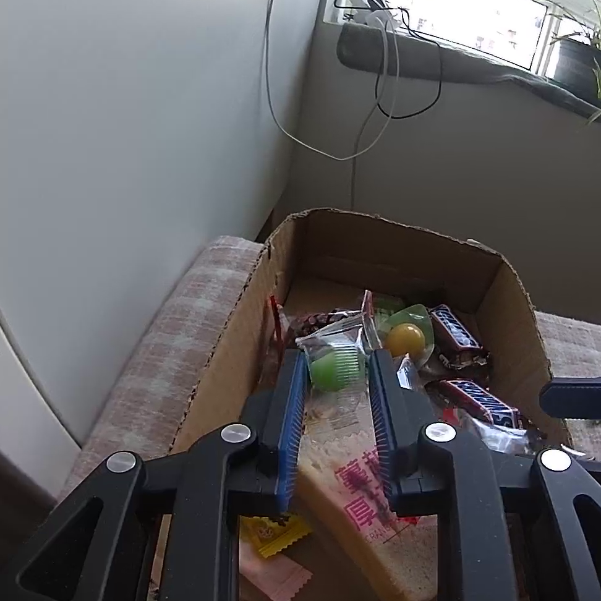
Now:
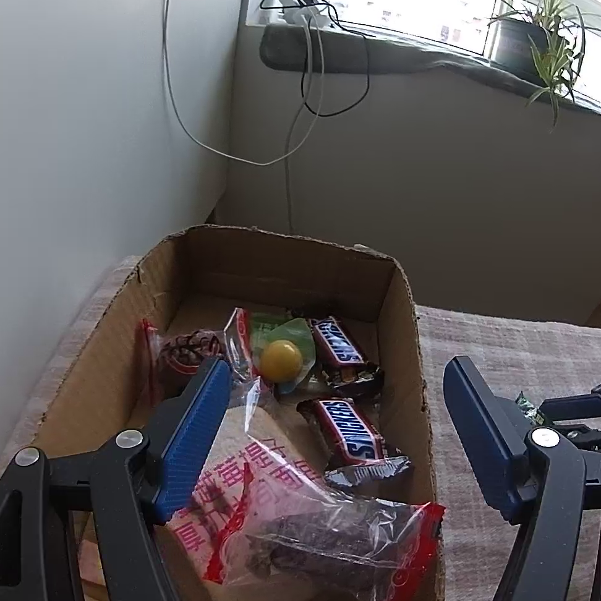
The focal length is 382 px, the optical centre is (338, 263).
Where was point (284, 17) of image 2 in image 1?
[354, 18]
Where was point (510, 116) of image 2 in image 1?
[567, 133]
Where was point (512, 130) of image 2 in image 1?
[568, 146]
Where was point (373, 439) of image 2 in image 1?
[511, 411]
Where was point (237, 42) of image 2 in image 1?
[313, 38]
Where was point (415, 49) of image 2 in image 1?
[485, 61]
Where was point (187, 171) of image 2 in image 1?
[266, 159]
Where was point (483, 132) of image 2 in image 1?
[542, 146]
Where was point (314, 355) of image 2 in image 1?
[433, 339]
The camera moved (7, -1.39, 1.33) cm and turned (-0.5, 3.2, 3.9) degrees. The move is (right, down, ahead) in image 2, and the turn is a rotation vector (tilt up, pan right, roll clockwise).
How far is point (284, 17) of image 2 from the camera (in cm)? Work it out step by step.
Match in image 1: (354, 18)
Lens distortion: too large to triangulate
Depth ≈ 56.5 cm
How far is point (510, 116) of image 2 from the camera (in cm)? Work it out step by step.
Match in image 1: (567, 133)
Lens distortion: too large to triangulate
Depth ≈ 59.5 cm
